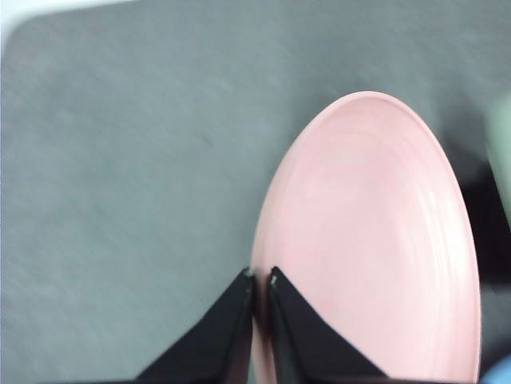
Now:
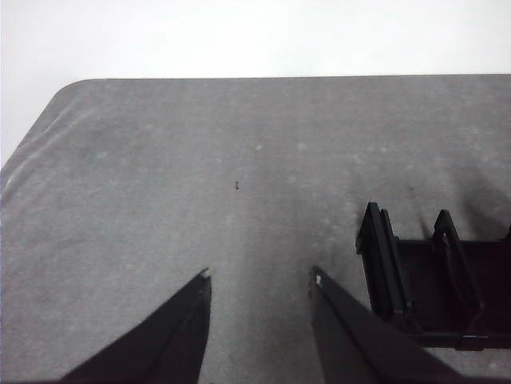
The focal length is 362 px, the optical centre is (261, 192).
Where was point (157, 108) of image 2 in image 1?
[110, 42]
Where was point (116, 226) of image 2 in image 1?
[92, 197]
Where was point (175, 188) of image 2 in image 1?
[143, 147]
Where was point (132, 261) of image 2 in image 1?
[114, 233]
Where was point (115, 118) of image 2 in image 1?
[66, 61]
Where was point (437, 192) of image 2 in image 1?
hidden
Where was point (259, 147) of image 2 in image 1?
[225, 85]
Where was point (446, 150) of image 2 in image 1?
[432, 65]
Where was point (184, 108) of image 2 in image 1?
[139, 38]
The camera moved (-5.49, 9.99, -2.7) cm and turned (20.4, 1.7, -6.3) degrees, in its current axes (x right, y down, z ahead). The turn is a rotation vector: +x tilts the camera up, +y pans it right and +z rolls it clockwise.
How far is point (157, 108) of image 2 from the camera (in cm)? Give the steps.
Match in image 1: (110, 42)
Lens distortion: small
Corrected for the turn = (110, 42) rotated by (-20.4, -1.7, 6.3) degrees = (120, 163)
Parallax in y = 163 - 108 = 55 px
Pixels from centre = 163 - 192 = -29 px
Depth = (focal length × move down - pixels from centre × move ahead) / parallax = (362 × 9.99 - (-29) × (-2.7)) / 55 = (3616.38 - 78.3) / 55 = 3538.08 / 55 = 64.3 cm
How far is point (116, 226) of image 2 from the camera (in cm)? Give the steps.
Match in image 1: (92, 197)
Lens distortion: small
Corrected for the turn = (92, 197) rotated by (-20.4, -1.7, 6.3) degrees = (61, 312)
Parallax in y = 312 - 226 = 86 px
Pixels from centre = 312 - 192 = 120 px
Depth = (focal length × move down - pixels from centre × move ahead) / parallax = (362 × 9.99 - 120 × (-2.7)) / 86 = (3616.38 - (-324)) / 86 = 3940.38 / 86 = 45.8 cm
